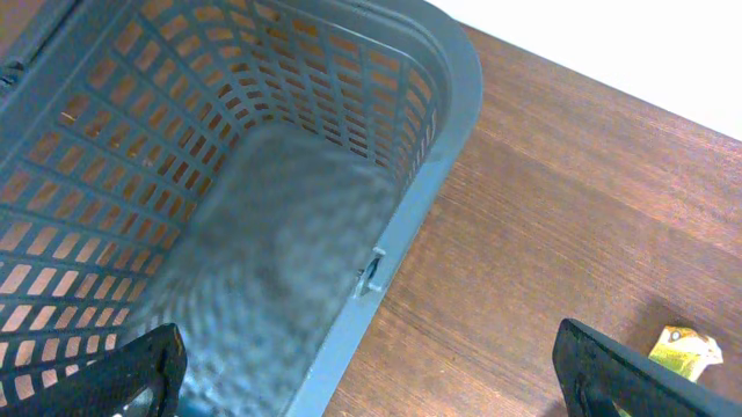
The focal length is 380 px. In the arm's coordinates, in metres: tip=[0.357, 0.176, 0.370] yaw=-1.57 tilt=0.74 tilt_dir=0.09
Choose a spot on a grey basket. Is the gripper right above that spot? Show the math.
Grey basket: at (305, 100)
Spot straight below the gripper: (395, 322)
Gap right in the image: about -0.096 m
Gap up in the image: about 0.237 m
Image right, in the arm's axes = (cos(yaw), sin(yaw)) = (cos(-1.57), sin(-1.57)) = (0.001, -1.000)
Image up, in the arm's axes = (-sin(yaw), cos(yaw)) = (1.000, 0.001)
Move = gap right * image right + gap up * image up = -0.096 * (0.001, -1.000) + 0.237 * (1.000, 0.001) = (0.237, 0.096) m
New position = tip + move = (0.357, 0.176) + (0.237, 0.096) = (0.594, 0.272) m
Length of the move = sqrt(0.237^2 + 0.096^2) = 0.256 m
Lined up (within 0.02 m)? 0.256 >= 0.02, so no
